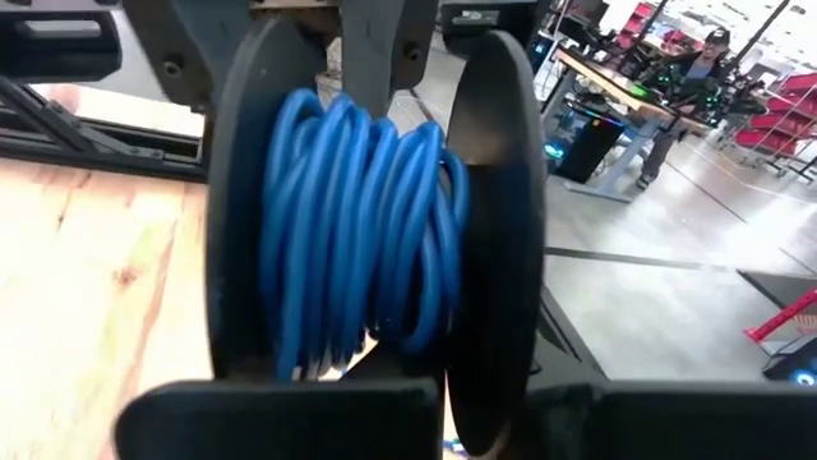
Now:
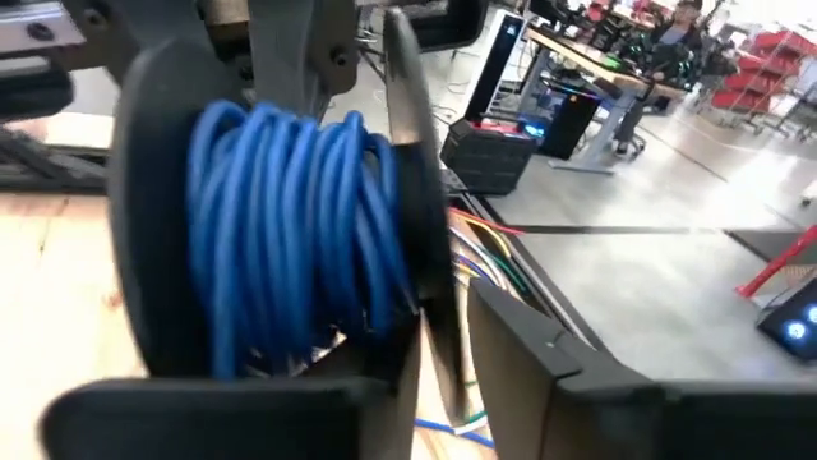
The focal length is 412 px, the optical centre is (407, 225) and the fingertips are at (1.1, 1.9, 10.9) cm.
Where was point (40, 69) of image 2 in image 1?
[93, 33]
